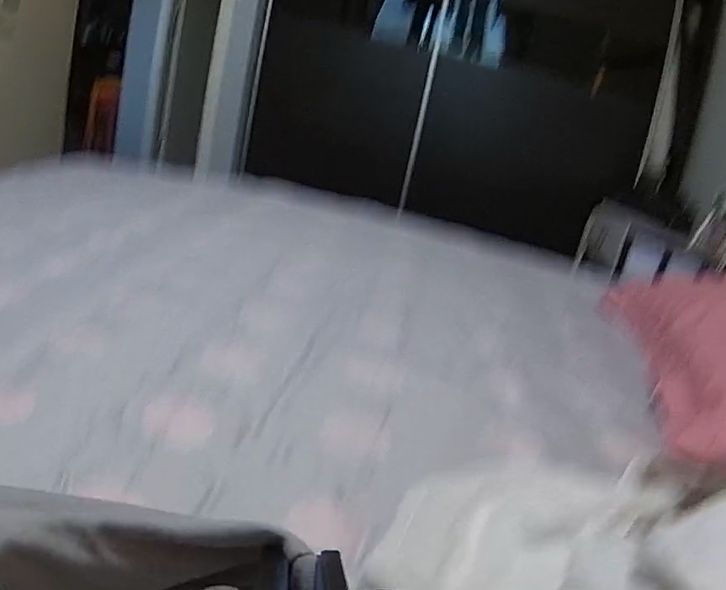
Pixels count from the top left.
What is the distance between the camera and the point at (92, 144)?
4.0 m
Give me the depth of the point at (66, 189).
1.3 m
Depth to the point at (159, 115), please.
3.9 m
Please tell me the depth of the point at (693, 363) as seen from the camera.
0.9 m
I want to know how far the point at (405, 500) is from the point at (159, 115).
3.9 m
